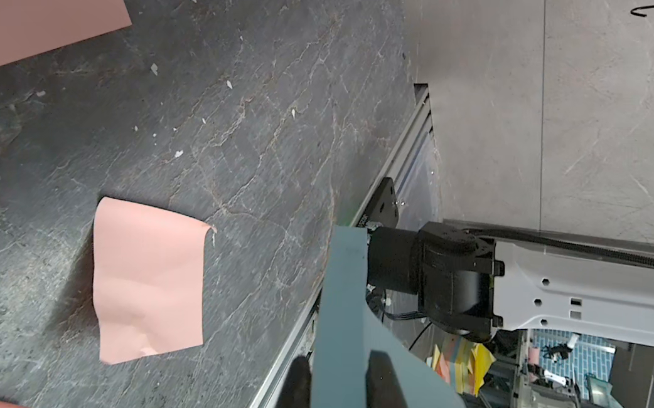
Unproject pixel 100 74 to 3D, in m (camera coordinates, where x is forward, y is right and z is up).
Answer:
(0.200, -0.108, 0.059)

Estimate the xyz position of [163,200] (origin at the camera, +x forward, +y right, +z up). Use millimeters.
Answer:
(243, -92, 4)

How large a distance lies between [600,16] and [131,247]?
1.925 feet

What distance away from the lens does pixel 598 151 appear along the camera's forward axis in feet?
2.009

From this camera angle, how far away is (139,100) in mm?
219

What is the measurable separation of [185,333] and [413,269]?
24.4 centimetres

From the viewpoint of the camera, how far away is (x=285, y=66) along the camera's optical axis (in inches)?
12.88

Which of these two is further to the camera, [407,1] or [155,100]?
[407,1]

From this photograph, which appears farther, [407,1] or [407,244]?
[407,1]

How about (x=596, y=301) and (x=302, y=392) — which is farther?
(x=596, y=301)

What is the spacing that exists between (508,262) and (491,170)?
379mm

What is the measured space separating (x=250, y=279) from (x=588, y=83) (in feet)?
1.728

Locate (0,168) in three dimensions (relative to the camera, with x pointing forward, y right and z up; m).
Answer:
(0.171, -0.129, 0.014)

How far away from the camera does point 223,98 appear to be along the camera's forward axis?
273 millimetres

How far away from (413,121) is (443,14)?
155 millimetres

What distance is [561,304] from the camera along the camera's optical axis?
1.163 feet

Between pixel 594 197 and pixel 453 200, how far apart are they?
0.750 feet

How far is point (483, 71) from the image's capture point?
0.619 meters

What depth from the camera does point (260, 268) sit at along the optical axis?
1.078ft

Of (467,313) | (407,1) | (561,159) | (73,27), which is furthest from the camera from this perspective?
(561,159)

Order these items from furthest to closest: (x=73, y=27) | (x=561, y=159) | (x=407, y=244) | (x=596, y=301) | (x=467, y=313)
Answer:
(x=561, y=159)
(x=407, y=244)
(x=467, y=313)
(x=596, y=301)
(x=73, y=27)

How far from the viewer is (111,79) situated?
205 mm

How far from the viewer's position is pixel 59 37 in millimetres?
171
